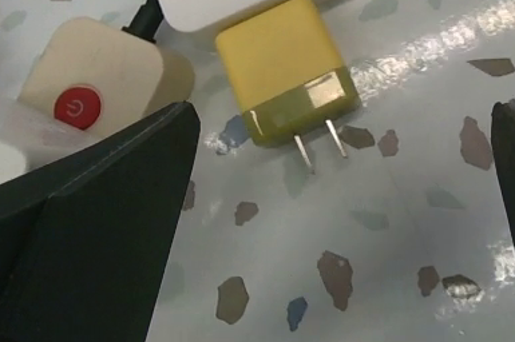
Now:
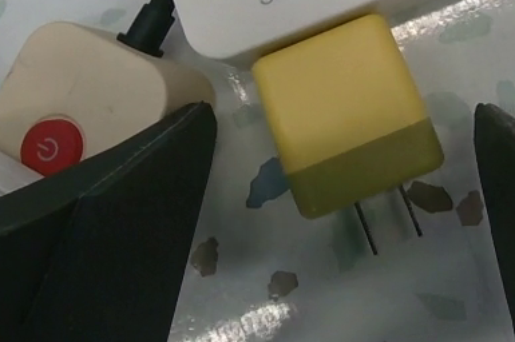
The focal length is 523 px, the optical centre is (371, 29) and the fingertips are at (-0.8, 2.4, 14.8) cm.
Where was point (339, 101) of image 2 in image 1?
[278, 57]
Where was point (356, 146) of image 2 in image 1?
[290, 89]
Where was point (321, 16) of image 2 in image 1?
out of view
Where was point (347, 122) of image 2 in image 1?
[284, 71]
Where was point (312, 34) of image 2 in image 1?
[258, 12]
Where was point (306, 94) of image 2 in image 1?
[254, 53]
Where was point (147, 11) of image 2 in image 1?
[145, 9]
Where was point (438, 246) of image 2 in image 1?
[364, 173]
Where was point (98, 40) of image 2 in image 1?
[109, 30]
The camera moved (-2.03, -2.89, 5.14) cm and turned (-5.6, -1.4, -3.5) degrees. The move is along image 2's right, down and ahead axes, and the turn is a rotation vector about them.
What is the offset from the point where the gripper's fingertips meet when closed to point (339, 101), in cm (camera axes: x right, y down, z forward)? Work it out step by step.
Same point in image 1: (278, 57)
Lens distortion: small
Without the rotation = (278, 57) rotated by (5.6, 1.4, 3.5) degrees = (291, 1)
Parallax in y = 1 - 101 = -100 px
Pixels from centre = 1 - 29 = -28 px
Depth = (focal length · move down - pixels from centre · move ahead) / parallax = (523 · (-2.89) - (-28) · 5.14) / (-100) = (-1511.47 - (-143.92)) / (-100) = -1367.55 / (-100) = 13.7 cm
Right of the camera = (x - centre x) · depth / focal length = (339 - 371) · 13.7 / 523 = -0.8 cm
Down from the camera = (y - centre y) · depth / focal length = (101 - 29) · 13.7 / 523 = 1.9 cm
Offset = (right, down, depth) - fingertips = (-0.8, 1.9, 13.7) - (-0.8, 2.4, 14.8) = (0.0, -0.5, -1.1) cm
Between the fingers? maybe
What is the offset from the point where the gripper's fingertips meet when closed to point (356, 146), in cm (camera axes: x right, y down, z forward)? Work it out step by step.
Same point in image 1: (290, 89)
Lens distortion: small
Without the rotation = (290, 89) rotated by (5.6, 1.4, 3.5) degrees = (302, 33)
Parallax in y = 33 - 146 = -113 px
Pixels from centre = 33 - 29 = 4 px
Depth = (focal length · move down - pixels from centre · move ahead) / parallax = (523 · (-2.89) - 4 · 5.14) / (-113) = (-1511.47 - 20.56) / (-113) = -1532.03 / (-113) = 13.6 cm
Right of the camera = (x - centre x) · depth / focal length = (356 - 371) · 13.6 / 523 = -0.4 cm
Down from the camera = (y - centre y) · depth / focal length = (146 - 29) · 13.6 / 523 = 3.0 cm
Offset = (right, down, depth) - fingertips = (-0.4, 3.0, 13.6) - (-0.8, 2.4, 14.8) = (0.4, 0.6, -1.2) cm
Between the fingers? yes
